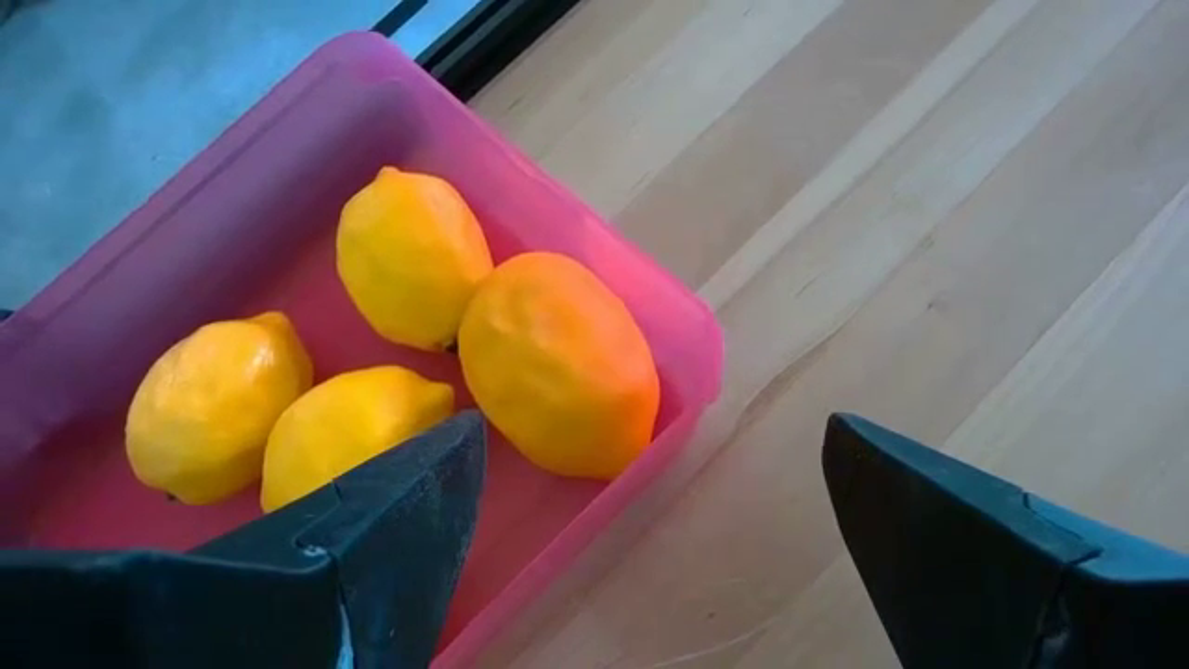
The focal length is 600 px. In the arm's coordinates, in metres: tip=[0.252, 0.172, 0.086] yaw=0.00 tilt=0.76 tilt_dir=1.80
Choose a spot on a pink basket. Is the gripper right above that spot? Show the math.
Pink basket: at (279, 168)
Where the gripper would land: (696, 509)
Gap right in the picture ≈ -0.144 m
Gap up in the picture ≈ 0.122 m
Picture right, in the arm's axes = (cos(yaw), sin(yaw)) = (cos(0.00), sin(0.00)) = (1.000, 0.000)
Picture up, in the arm's axes = (-sin(yaw), cos(yaw)) = (0.000, 1.000)
Move = gap right × picture right + gap up × picture up = -0.144 × (1.000, 0.000) + 0.122 × (0.000, 1.000) = (-0.144, 0.122) m
Target = tip + move = (0.252, 0.172) + (-0.144, 0.122) = (0.108, 0.294) m
Distance to move = √((-0.144)² + 0.122²) = 0.189 m
Lined up (within 0.02 m)? 0.189 ≥ 0.02, so no
